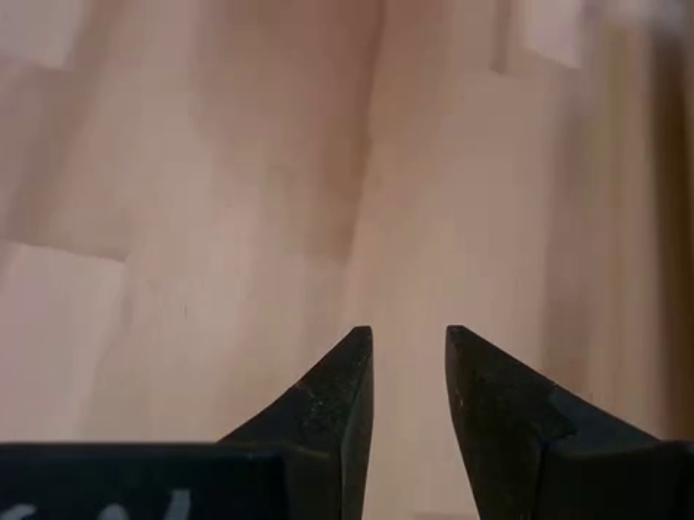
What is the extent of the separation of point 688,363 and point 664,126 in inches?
6.13

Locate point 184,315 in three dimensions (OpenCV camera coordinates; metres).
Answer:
(-0.067, 0.023, 0.198)

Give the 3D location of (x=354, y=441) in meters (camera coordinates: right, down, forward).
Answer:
(0.001, 0.028, 0.072)

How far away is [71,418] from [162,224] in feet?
0.270

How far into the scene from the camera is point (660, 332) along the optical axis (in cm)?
26.0

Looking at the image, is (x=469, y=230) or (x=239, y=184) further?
(x=469, y=230)

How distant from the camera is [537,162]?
26.4 cm

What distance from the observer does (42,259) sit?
0.189 meters

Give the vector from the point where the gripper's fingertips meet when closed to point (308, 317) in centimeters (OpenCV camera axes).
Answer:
(-3.3, 0.6, 10.3)

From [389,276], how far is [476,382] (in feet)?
0.474

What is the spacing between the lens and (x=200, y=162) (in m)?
0.213

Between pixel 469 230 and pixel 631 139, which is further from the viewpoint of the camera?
pixel 631 139

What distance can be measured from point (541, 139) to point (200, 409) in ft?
0.758

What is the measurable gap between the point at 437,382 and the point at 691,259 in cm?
19.1

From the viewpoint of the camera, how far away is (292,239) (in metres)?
0.217

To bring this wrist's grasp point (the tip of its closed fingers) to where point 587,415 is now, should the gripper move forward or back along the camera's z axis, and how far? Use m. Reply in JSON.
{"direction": "back", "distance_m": 0.046}

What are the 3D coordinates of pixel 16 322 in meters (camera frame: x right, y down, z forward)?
(-0.124, 0.024, 0.182)

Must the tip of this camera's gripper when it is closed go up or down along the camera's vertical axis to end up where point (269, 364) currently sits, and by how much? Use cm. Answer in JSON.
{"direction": "down", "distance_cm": 2.6}

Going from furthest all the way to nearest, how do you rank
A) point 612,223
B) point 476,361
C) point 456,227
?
point 612,223, point 456,227, point 476,361

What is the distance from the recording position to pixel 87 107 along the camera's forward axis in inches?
8.12

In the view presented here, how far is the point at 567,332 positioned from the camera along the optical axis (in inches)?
9.61

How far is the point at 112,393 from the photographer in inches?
7.29

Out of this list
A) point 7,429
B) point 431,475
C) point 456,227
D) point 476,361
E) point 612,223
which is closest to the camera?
point 476,361

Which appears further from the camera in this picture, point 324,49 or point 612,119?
point 612,119

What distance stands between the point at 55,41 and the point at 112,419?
163 mm

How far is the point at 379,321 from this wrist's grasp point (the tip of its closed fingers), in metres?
0.111

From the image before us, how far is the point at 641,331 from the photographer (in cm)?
25.7
